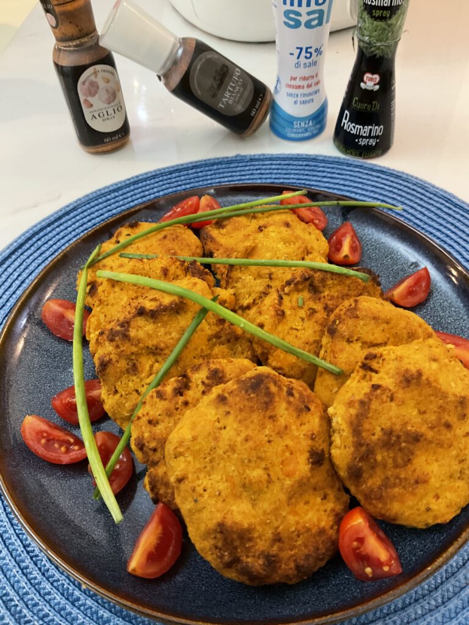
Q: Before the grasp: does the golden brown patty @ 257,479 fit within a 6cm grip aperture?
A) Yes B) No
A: B
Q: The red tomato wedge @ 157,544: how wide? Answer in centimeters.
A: 1.9cm
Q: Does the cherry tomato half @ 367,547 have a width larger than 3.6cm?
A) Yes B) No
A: B
